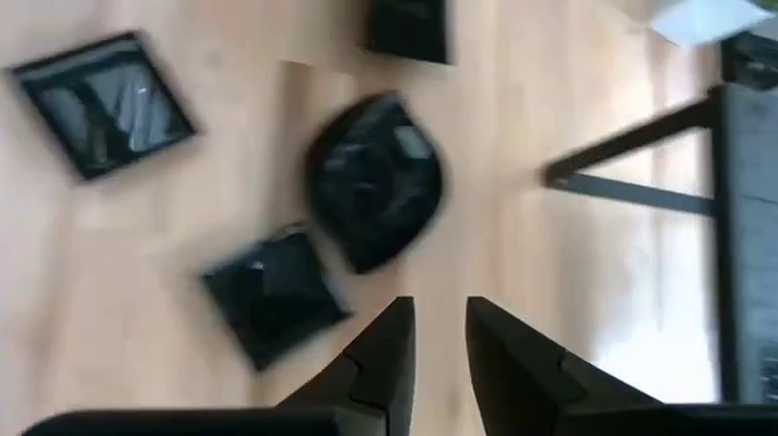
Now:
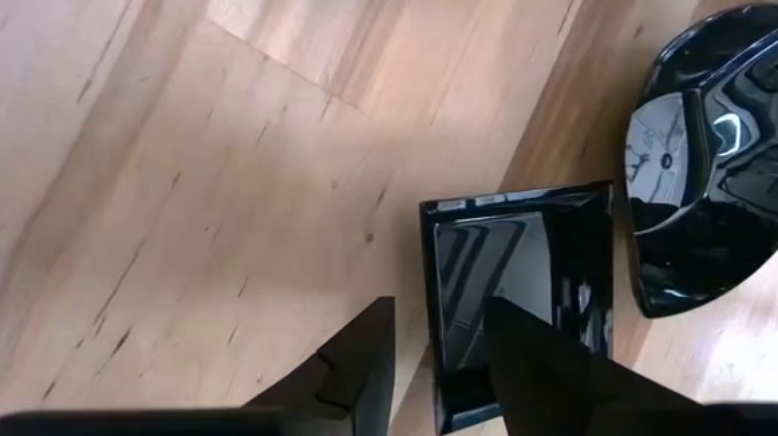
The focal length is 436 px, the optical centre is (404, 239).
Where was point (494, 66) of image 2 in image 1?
[234, 183]
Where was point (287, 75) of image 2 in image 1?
[127, 232]
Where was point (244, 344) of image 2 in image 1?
[151, 359]
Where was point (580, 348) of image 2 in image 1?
on the gripper
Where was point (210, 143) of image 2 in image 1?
[103, 275]
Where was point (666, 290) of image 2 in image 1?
[365, 257]
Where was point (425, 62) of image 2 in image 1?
[195, 198]
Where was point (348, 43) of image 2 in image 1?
[152, 206]
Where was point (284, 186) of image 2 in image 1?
[144, 280]
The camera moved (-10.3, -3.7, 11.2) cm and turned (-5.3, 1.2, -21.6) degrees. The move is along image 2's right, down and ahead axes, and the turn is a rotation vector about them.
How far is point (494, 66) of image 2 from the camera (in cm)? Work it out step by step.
Match in image 1: (234, 183)
Lens distortion: small
Without the rotation = (234, 183) rotated by (5.3, -1.2, 21.6) degrees = (261, 79)
Shift in x = 261 − 494 = -233 px
Pixels from centre = 261 − 404 = -143 px
Depth = (focal length × move right − pixels from centre × move ahead) / shift = (436 × (-10.3) − (-143) × 11.2) / (-233) = (-4490.8 − (-1601.6)) / (-233) = -2889.2 / (-233) = 12.4 cm
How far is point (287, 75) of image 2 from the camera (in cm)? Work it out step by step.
Match in image 1: (127, 232)
Lens distortion: small
Without the rotation = (127, 232) rotated by (5.3, -1.2, 21.6) degrees = (140, 85)
Shift in x = 140 − 287 = -147 px
Pixels from centre = 140 − 404 = -264 px
Depth = (focal length × move right − pixels from centre × move ahead) / shift = (436 × (-10.3) − (-264) × 11.2) / (-147) = (-4490.8 − (-2956.8)) / (-147) = -1534 / (-147) = 10.4 cm
